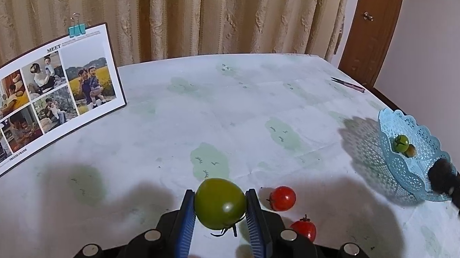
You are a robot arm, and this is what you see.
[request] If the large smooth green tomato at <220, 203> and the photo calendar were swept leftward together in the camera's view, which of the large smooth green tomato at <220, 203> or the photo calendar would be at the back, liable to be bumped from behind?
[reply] the large smooth green tomato
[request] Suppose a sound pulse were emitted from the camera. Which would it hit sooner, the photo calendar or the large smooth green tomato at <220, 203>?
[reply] the large smooth green tomato
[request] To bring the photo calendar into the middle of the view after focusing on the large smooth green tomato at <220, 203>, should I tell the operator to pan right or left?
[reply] left
